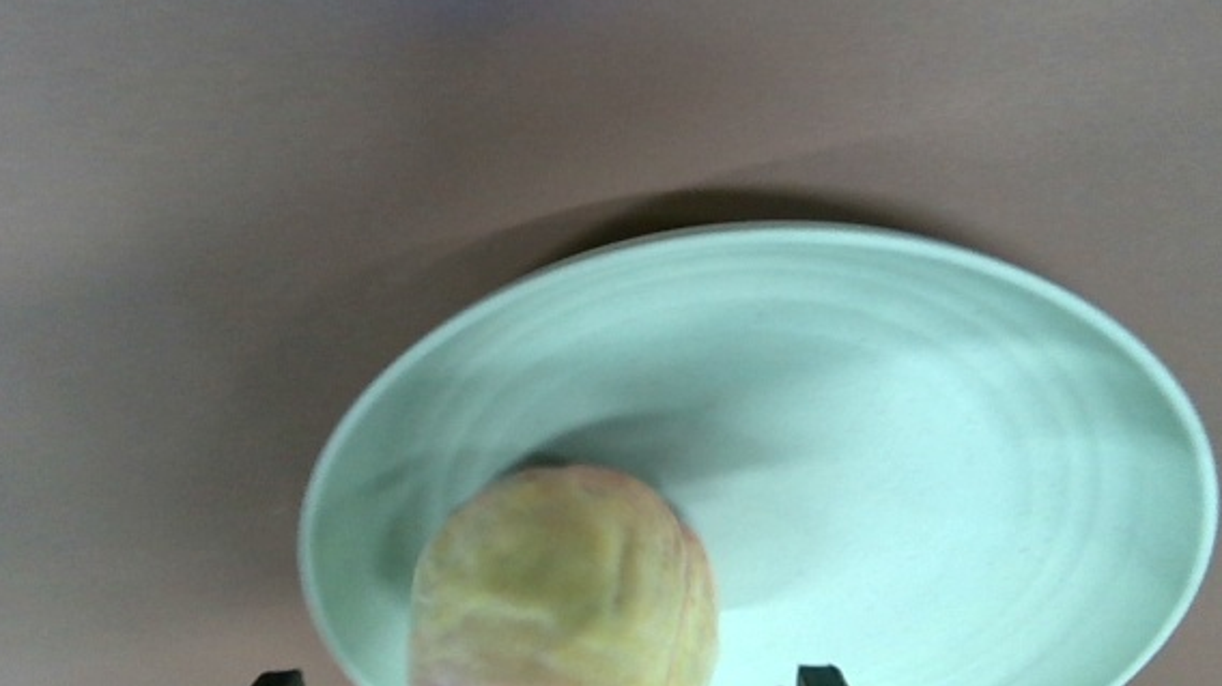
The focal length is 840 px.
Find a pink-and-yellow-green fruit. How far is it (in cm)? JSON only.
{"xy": [566, 626], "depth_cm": 18.2}
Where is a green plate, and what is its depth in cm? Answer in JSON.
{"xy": [947, 489], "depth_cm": 21.6}
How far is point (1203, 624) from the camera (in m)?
0.258
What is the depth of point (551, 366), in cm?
19.3
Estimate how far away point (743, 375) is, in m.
0.196
